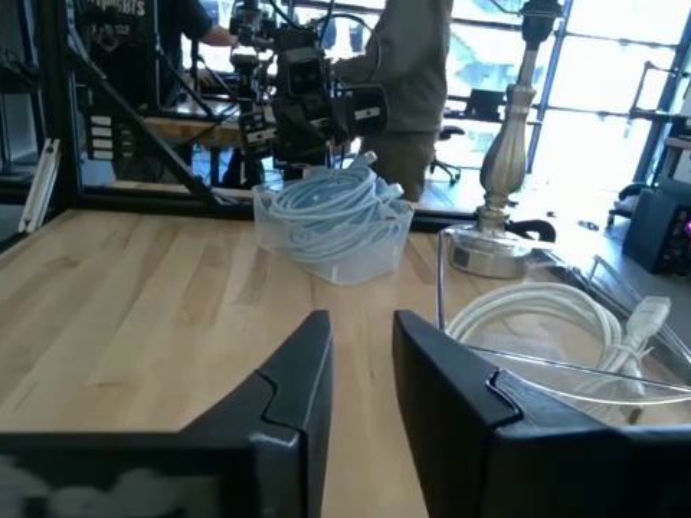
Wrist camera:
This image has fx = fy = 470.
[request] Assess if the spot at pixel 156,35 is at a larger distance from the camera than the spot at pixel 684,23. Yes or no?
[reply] No.
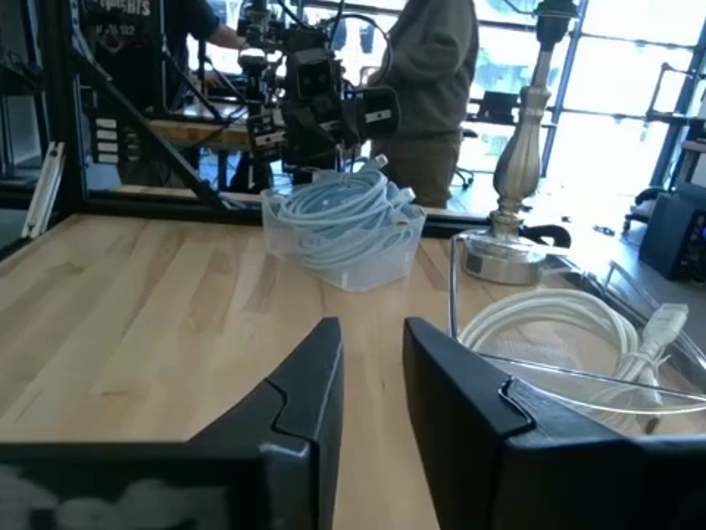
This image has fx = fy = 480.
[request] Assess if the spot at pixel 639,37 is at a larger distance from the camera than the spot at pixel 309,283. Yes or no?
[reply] Yes.
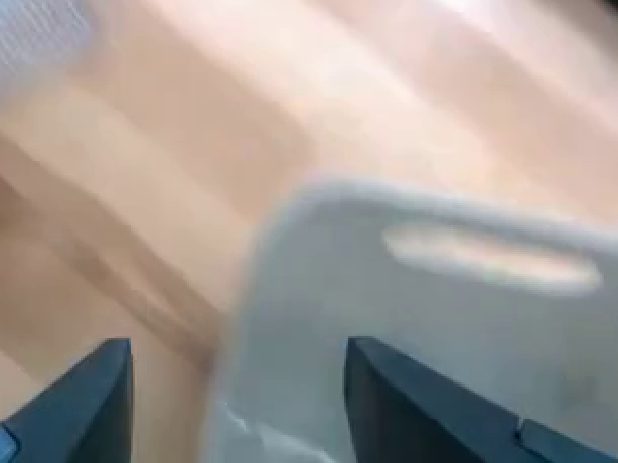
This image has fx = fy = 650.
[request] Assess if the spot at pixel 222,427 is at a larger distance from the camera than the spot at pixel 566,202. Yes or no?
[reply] No.
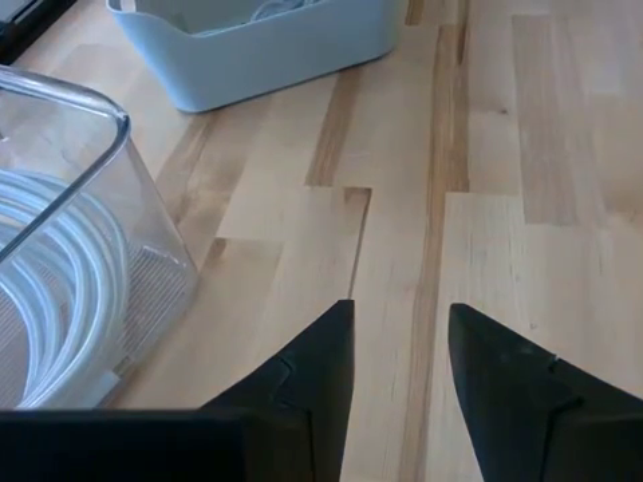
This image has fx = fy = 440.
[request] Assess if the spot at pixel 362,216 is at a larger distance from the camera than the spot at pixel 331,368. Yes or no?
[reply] Yes.
